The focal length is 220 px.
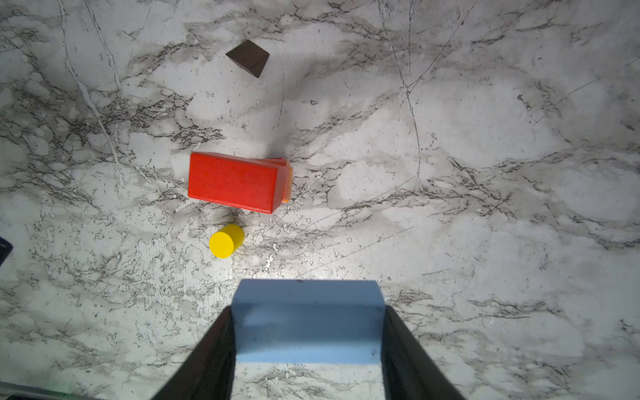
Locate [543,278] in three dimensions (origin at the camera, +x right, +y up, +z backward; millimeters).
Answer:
(262, -91, -251)

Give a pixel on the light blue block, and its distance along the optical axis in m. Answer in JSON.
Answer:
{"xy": [307, 322], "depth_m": 0.083}

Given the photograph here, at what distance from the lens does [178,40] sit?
0.255 metres

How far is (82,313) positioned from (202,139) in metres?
0.314

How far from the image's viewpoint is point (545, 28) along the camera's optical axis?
21.6 centimetres

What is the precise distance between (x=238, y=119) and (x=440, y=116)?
22.4 cm

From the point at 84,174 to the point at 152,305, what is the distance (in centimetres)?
18.8

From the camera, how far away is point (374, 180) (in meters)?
0.255

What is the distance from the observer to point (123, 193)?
11.52 inches

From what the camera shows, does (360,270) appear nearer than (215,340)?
No

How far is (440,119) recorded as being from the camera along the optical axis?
23.8 cm

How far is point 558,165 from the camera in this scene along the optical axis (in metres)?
0.232

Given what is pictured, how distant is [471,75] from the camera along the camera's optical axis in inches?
8.99

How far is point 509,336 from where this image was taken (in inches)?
10.46

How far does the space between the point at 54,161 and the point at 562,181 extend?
0.609 m

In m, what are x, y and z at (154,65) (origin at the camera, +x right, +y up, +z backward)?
(-0.184, 0.140, -0.263)

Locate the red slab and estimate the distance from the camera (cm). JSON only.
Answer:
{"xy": [233, 182], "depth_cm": 14.4}

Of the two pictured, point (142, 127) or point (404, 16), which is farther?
point (142, 127)
